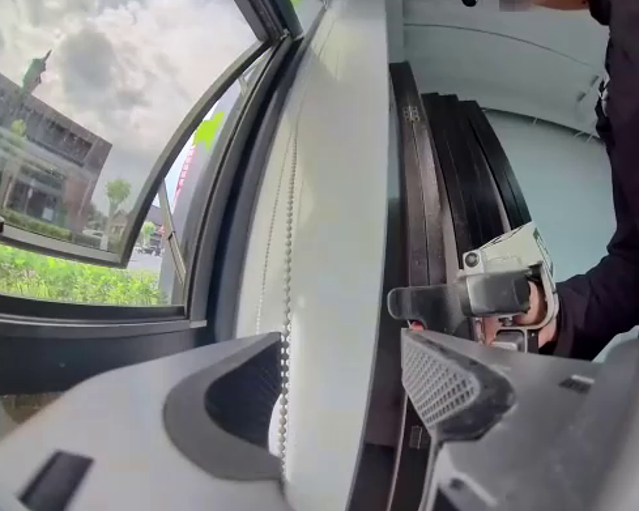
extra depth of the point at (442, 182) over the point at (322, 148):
7.6 cm
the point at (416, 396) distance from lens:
9.6 cm
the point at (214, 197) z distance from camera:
31.5 cm
